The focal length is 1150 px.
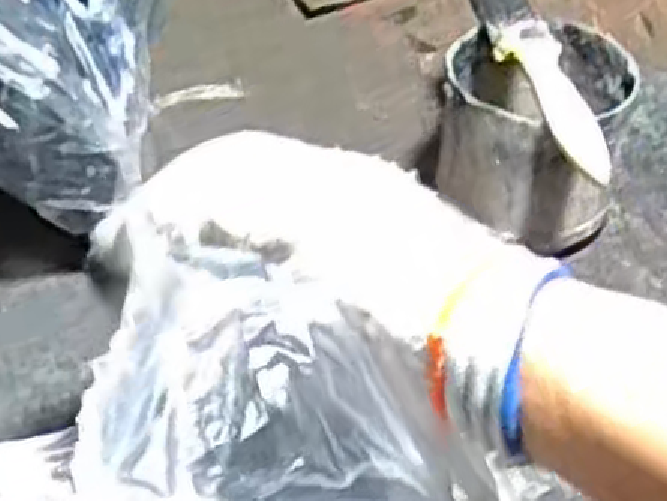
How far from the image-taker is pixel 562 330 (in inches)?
13.71

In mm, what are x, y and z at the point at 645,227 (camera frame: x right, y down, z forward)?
(164, -12, 601)

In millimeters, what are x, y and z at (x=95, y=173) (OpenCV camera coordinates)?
(-109, -35, 533)

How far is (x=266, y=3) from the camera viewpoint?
72.5 centimetres

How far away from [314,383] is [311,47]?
387 mm

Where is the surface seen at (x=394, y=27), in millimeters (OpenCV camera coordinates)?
(38, -138, 715)

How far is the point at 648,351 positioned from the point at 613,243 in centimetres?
25.4

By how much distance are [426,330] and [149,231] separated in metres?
0.106

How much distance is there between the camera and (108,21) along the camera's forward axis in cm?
54.9

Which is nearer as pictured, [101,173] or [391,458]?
[391,458]

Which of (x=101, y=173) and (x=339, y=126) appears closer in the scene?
(x=101, y=173)

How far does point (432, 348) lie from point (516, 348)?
27 millimetres

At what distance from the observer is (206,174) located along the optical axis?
1.357 ft

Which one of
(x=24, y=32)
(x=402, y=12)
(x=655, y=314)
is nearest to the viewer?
(x=655, y=314)

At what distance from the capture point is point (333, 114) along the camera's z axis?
0.663 m

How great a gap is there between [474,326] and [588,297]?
37 millimetres

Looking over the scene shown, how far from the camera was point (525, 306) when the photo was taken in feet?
1.159

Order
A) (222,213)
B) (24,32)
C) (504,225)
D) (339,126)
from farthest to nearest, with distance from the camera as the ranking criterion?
(339,126) → (504,225) → (24,32) → (222,213)

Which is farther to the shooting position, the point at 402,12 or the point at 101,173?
the point at 402,12

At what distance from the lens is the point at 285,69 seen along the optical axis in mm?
684

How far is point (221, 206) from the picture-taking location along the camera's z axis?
0.401 metres

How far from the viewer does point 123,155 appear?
54.3 cm

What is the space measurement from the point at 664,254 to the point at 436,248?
0.841 ft
